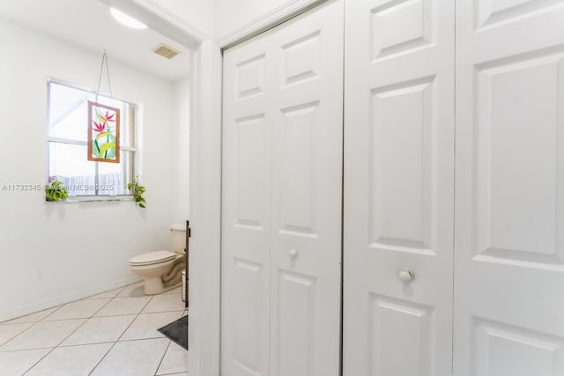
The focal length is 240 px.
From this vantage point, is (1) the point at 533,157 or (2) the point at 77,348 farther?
(2) the point at 77,348

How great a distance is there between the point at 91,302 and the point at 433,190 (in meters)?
3.16

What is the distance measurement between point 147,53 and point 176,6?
5.85ft

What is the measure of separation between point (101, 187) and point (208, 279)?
2178mm

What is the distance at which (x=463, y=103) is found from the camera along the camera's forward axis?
2.49 ft

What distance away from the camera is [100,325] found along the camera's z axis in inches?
80.3

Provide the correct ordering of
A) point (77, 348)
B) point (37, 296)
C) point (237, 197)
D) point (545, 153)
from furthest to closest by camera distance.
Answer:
point (37, 296) → point (77, 348) → point (237, 197) → point (545, 153)

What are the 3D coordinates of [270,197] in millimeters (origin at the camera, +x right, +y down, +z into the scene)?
(-54, 47, 1188)

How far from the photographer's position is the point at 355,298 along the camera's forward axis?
950mm

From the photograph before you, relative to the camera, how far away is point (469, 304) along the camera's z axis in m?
0.75

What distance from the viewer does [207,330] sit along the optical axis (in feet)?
4.40

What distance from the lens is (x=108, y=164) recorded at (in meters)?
2.79

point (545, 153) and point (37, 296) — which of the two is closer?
point (545, 153)

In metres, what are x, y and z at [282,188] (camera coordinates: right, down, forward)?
(0.00, 0.00, 1.15)

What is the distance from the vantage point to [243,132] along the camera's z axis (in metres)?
1.29

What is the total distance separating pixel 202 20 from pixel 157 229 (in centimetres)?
263

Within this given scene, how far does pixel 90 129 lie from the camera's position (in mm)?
2613

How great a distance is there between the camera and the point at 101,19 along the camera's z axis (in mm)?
2107

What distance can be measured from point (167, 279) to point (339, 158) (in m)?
2.67

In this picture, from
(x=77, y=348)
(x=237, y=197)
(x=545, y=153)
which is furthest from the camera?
(x=77, y=348)

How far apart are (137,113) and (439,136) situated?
330 cm

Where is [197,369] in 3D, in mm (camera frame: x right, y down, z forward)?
(-462, 996, 1332)
